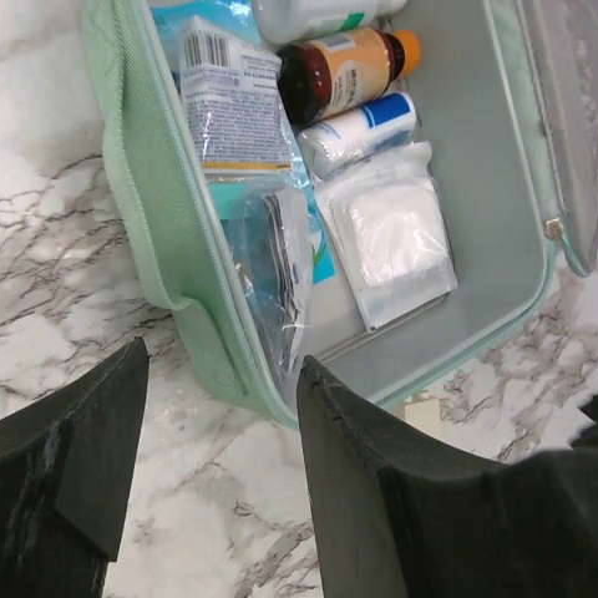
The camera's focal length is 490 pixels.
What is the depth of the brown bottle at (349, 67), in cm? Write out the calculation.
Actual size ~ 4.0 cm
Edges: (338, 34), (361, 102)
Apparent size = sqrt((361 - 338)**2 + (102 - 34)**2) = 72 px
Distance = focal length * actual size / apparent size = 490 * 4.0 / 72 = 27.2 cm
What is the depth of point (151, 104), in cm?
19.6
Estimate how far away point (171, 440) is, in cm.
27.8
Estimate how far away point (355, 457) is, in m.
0.080
